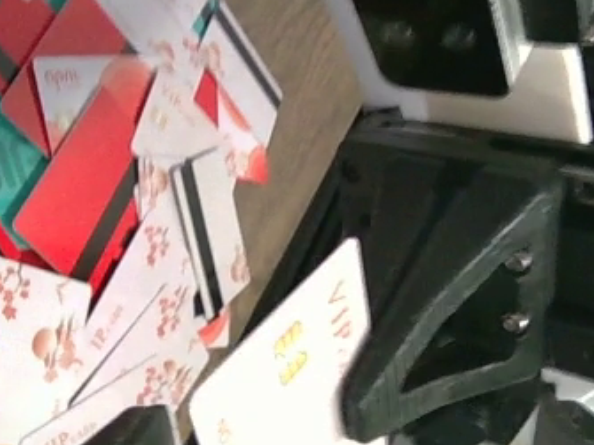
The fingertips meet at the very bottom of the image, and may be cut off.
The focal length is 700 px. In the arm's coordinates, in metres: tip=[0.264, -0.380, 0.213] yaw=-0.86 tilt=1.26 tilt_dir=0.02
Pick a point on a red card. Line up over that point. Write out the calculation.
Red card: at (77, 218)
Where the gripper would land: left of the picture
Offset right in the picture ≈ 0.110 m
Offset up in the picture ≈ 0.102 m
Picture right, in the arm's axes = (cos(yaw), sin(yaw)) = (cos(-0.86), sin(-0.86)) = (0.652, -0.758)
Picture up, in the arm's axes = (-sin(yaw), cos(yaw)) = (0.758, 0.652)
Move = offset right × picture right + offset up × picture up = 0.110 × (0.652, -0.758) + 0.102 × (0.758, 0.652) = (0.149, -0.017) m
New position = tip + move = (0.264, -0.380) + (0.149, -0.017) = (0.413, -0.397) m
Length of the move = √(0.149² + (-0.017)²) = 0.150 m
Lined up already (within 0.02 m)? 0.150 ≥ 0.02, so no
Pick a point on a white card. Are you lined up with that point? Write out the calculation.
White card: at (20, 371)
Where the gripper would land: left of the picture
Offset right in the picture ≈ 0.098 m
Offset up in the picture ≈ 0.034 m
Picture right, in the arm's axes = (cos(yaw), sin(yaw)) = (cos(-0.86), sin(-0.86)) = (0.652, -0.758)
Picture up, in the arm's axes = (-sin(yaw), cos(yaw)) = (0.758, 0.652)
Move = offset right × picture right + offset up × picture up = 0.098 × (0.652, -0.758) + 0.034 × (0.758, 0.652) = (0.090, -0.052) m
New position = tip + move = (0.264, -0.380) + (0.090, -0.052) = (0.354, -0.432) m
Length of the move = √(0.090² + (-0.052)²) = 0.104 m
Lined up (within 0.02 m)? 0.104 ≥ 0.02, so no
